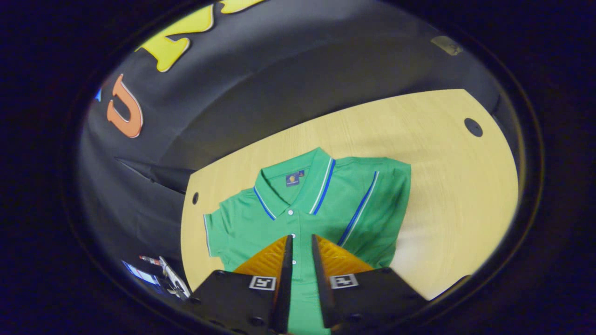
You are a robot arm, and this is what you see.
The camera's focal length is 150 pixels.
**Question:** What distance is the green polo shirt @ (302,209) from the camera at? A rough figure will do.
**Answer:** 24 cm

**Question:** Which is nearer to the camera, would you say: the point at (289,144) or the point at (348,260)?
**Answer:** the point at (348,260)

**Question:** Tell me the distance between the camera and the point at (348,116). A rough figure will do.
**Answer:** 29 cm

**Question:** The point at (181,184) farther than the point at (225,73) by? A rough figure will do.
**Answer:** 46 cm

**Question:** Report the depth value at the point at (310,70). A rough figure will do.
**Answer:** 21 cm

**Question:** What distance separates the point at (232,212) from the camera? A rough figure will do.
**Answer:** 32 cm

